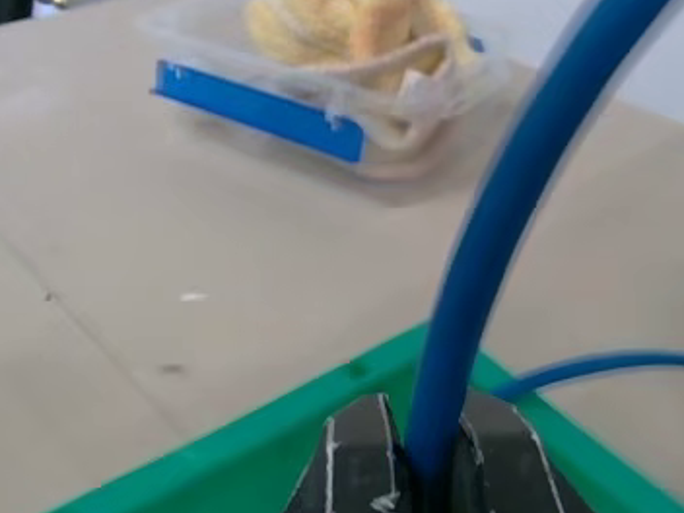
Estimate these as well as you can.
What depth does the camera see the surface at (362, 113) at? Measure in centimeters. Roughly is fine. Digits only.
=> 43
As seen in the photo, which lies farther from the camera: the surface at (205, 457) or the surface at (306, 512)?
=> surface at (205, 457)
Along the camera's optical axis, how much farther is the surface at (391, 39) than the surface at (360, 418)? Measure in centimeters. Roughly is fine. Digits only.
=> 36
